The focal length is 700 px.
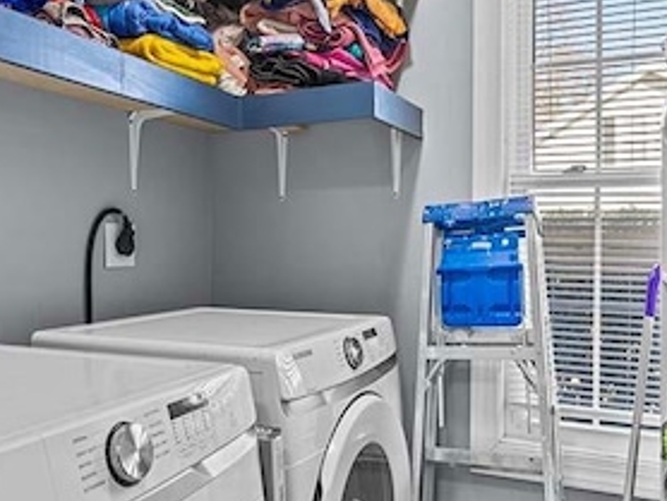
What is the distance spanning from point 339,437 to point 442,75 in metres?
1.25

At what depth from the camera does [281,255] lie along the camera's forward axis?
2414 mm

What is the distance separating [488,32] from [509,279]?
2.53ft

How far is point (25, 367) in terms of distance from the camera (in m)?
1.18

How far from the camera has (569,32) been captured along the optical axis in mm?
2113

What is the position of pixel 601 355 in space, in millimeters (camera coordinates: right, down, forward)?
(793, 314, 2045)

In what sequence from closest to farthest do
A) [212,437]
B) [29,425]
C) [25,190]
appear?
[29,425] → [212,437] → [25,190]

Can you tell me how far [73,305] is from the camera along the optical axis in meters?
1.91

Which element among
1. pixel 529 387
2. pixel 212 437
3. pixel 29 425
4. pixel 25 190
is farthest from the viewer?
pixel 529 387

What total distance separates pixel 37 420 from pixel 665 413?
1.38 meters

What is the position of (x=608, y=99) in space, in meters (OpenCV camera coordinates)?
(0.82, -0.45, 2.06)

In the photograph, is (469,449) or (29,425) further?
(469,449)

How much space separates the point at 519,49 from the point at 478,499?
54.8 inches

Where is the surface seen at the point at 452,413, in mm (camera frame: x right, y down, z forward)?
(374, 512, 2172)

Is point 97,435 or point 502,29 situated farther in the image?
point 502,29

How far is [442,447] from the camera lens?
85.8 inches

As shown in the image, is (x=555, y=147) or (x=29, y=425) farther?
(x=555, y=147)

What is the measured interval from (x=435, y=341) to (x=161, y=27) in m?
1.12

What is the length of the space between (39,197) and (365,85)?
896 millimetres

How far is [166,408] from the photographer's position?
961mm

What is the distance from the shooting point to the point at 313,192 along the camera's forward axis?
2370mm

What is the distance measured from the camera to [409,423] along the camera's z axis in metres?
2.21

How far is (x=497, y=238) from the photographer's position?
194cm
